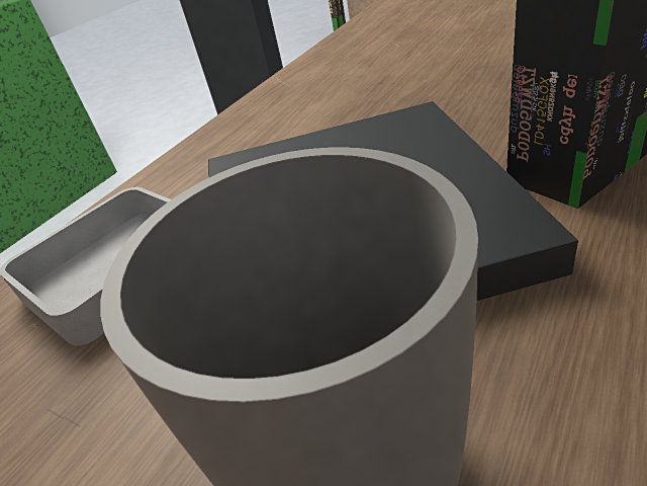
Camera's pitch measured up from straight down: 52°
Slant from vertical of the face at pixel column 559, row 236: 90°
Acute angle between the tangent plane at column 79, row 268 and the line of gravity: 90°
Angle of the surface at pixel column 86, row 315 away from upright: 0°
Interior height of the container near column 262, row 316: 11 centimeters
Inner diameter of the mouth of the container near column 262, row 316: 8 centimeters
